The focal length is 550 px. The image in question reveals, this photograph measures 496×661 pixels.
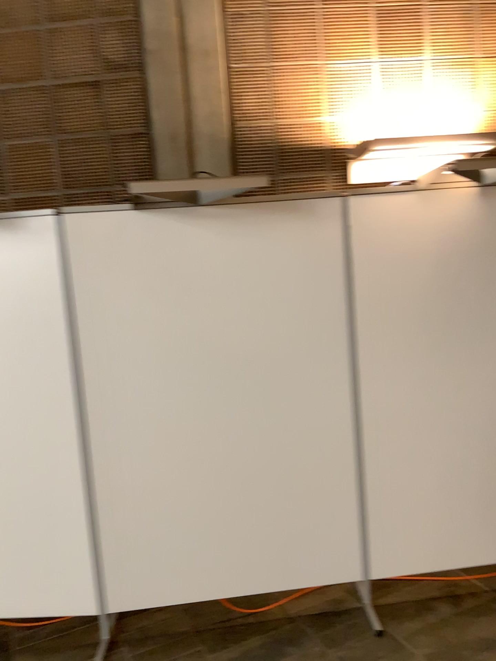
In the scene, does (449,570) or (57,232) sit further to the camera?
(449,570)

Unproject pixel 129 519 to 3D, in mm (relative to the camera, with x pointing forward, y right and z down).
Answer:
(2482, -533, 886)

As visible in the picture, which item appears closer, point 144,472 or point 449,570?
point 144,472

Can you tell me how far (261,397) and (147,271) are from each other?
756 mm

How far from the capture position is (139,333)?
7.88 feet

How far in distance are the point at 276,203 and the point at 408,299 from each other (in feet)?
2.42

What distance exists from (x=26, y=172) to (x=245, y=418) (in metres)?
1.58

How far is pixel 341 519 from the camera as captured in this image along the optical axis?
2.58m

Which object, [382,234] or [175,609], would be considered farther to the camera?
[175,609]

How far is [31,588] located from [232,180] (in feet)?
6.75

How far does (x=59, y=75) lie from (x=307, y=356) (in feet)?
5.78

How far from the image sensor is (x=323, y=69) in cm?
261

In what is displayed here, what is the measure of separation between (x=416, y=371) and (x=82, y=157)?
187cm

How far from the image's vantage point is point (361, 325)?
8.17ft

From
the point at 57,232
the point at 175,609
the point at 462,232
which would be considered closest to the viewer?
the point at 57,232

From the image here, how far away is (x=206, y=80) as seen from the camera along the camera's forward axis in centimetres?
255

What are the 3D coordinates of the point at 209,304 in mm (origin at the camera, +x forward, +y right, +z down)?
(2420, -166, -82)

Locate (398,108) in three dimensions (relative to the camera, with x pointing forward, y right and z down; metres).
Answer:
(2.67, 0.73, -1.04)

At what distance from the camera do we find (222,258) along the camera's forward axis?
240 centimetres

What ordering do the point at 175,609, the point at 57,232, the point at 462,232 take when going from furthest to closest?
the point at 175,609
the point at 462,232
the point at 57,232

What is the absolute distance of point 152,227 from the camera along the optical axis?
2.37m

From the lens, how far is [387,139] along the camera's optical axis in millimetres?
2408

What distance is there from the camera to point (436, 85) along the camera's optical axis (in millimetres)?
2662
